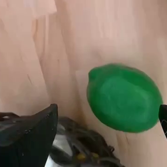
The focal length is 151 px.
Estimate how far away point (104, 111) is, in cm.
14.8
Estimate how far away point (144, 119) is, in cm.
14.1
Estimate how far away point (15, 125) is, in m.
0.07
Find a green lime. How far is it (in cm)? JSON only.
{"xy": [123, 98], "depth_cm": 13.9}
